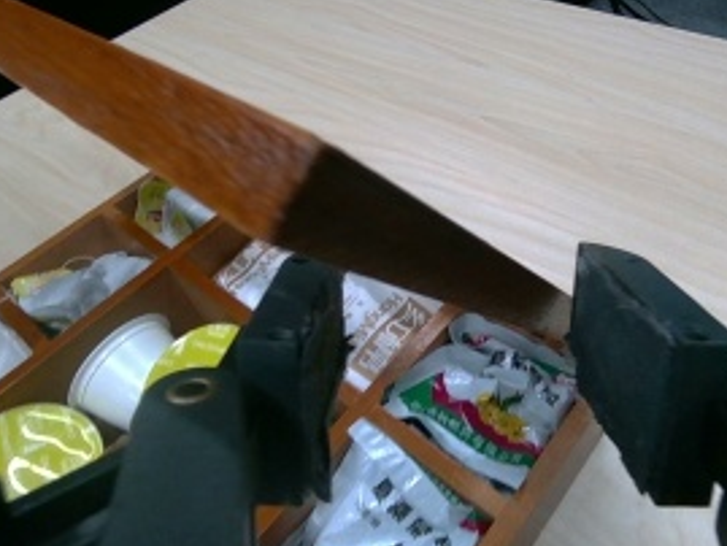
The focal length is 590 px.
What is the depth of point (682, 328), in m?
0.07
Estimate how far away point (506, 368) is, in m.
0.22
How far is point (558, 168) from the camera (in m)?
0.36
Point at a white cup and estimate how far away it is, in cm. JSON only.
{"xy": [106, 387], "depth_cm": 23.9}
